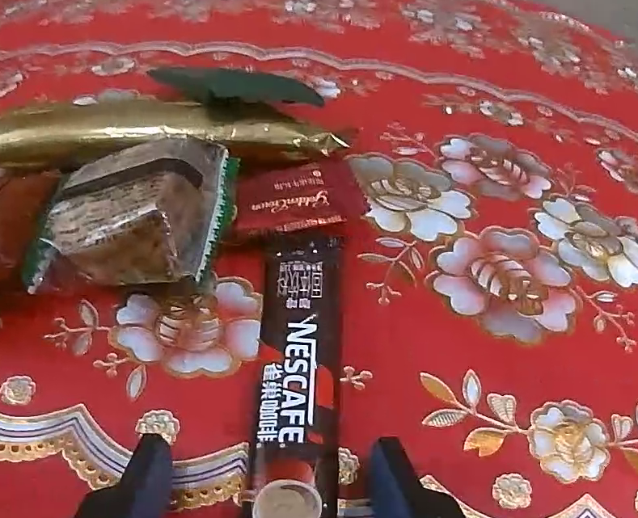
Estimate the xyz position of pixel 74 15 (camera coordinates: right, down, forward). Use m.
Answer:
(-0.202, -0.221, 0.360)

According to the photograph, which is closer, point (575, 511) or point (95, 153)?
point (575, 511)

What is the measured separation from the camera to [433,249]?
18.1 cm

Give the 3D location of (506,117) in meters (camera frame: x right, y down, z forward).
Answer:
(0.108, -0.084, 0.266)

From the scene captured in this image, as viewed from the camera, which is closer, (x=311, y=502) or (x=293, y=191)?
(x=311, y=502)

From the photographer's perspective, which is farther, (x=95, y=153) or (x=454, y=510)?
(x=95, y=153)

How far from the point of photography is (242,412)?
129 millimetres

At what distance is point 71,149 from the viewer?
0.589 feet

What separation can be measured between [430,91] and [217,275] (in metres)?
0.18

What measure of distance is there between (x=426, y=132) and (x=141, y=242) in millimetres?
158

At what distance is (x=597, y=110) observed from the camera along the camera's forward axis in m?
0.30

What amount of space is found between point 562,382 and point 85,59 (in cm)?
32.3

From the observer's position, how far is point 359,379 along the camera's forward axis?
5.52 inches

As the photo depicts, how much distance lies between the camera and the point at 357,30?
1.115 feet

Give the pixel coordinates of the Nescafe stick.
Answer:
(291,451)

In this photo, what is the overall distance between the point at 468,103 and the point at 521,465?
0.21 metres

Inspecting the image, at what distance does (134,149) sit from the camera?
160mm

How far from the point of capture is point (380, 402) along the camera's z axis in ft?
0.44
